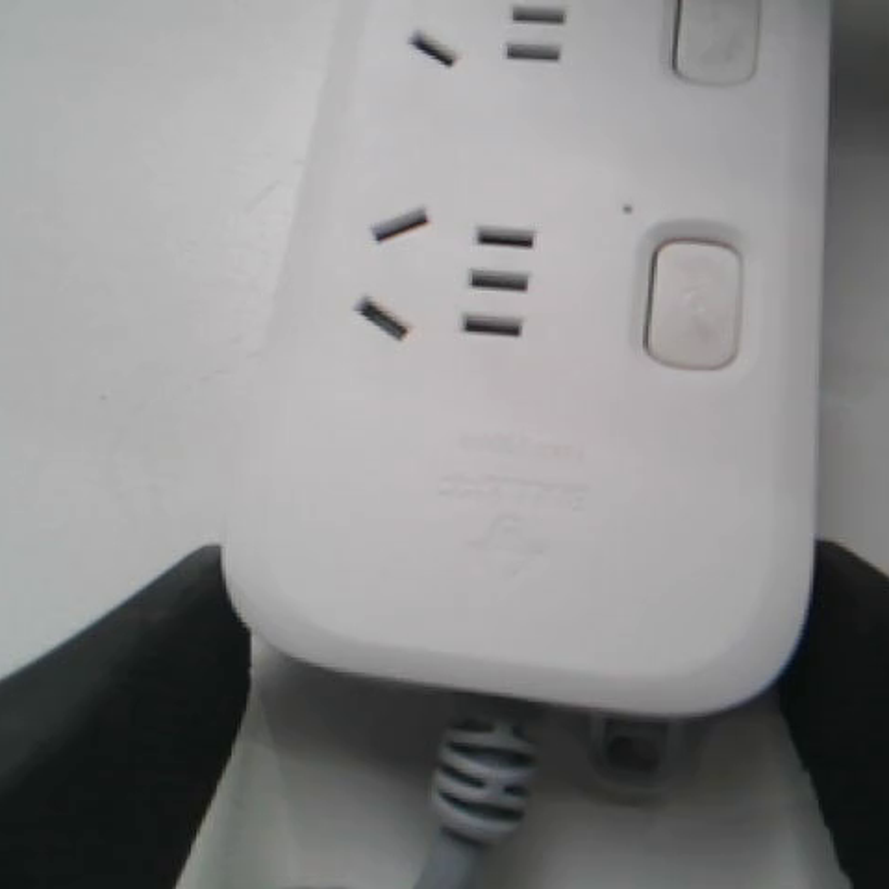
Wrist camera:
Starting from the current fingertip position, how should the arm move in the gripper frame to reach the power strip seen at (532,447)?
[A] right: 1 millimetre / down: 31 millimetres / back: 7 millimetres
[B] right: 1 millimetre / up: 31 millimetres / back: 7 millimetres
B
